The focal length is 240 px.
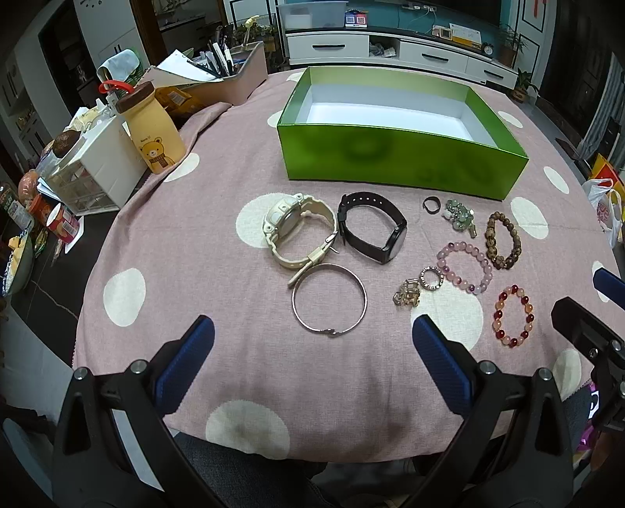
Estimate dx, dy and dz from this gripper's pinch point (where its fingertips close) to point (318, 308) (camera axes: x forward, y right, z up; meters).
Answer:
(0.057, 0.005, -0.014)

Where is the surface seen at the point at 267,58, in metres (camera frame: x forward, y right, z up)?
(1.289, -0.317, 1.338)

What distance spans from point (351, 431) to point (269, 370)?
0.078 m

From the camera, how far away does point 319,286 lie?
19.7 cm

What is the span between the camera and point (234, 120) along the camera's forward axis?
359 millimetres

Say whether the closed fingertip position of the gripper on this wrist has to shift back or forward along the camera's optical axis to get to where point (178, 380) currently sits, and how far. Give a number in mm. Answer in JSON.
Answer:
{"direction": "back", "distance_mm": 62}

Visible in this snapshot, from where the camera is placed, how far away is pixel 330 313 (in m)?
0.185

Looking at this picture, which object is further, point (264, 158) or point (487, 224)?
point (264, 158)

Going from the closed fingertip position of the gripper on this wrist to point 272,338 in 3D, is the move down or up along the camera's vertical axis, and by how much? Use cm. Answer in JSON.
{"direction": "down", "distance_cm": 3.6}

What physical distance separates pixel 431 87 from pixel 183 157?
41.1 centimetres

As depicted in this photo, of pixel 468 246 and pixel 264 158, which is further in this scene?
pixel 264 158

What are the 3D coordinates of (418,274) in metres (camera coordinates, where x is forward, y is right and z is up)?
(0.194, 0.093, -0.024)

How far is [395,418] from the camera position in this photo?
5.34 inches

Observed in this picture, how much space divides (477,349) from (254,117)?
0.437 meters

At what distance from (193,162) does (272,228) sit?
0.214 metres

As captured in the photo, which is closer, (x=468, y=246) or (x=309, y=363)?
(x=309, y=363)

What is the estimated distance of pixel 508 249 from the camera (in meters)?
0.196

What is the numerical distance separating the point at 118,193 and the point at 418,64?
6.663 feet

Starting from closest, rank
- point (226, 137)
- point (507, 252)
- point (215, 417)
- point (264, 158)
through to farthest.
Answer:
point (215, 417), point (507, 252), point (264, 158), point (226, 137)

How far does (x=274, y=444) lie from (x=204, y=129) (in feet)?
1.474

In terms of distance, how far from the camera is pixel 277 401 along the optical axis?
5.94 inches

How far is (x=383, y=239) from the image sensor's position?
0.705ft

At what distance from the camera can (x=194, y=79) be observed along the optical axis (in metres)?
0.298

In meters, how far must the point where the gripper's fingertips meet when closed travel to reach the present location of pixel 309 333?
0.057

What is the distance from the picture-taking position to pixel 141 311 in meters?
0.193

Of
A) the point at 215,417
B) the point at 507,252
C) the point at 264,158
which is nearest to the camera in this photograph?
the point at 215,417

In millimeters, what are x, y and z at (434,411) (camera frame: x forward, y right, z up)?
(133, 93, -125)
